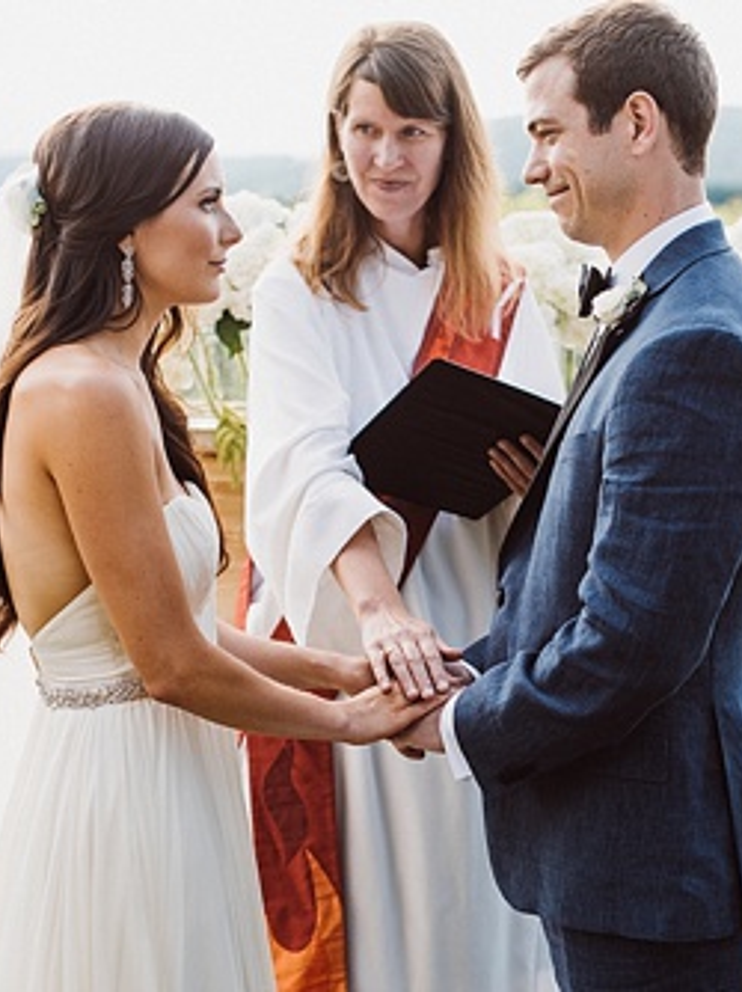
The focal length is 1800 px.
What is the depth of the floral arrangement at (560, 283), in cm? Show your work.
Edges: (508, 213), (579, 366)
Physical size ≈ 35.8 cm
Apparent size = √((579 − 508)² + (366 − 213)²) = 169 px
Distance from the camera = focal length × physical size ÷ apparent size = 1800 × 35.8 ÷ 169 = 381.3 cm
